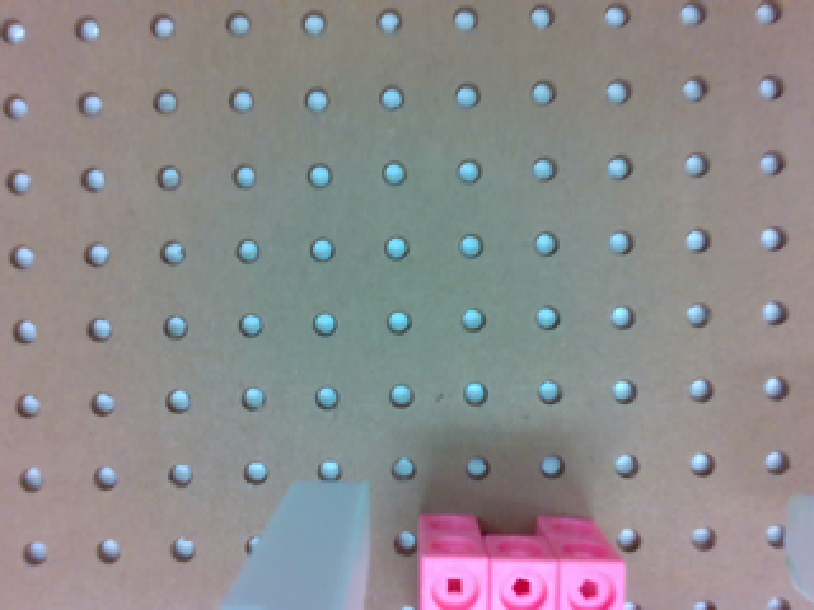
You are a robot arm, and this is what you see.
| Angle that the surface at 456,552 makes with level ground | 88° |
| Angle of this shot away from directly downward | 2° |
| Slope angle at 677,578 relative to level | 0° |
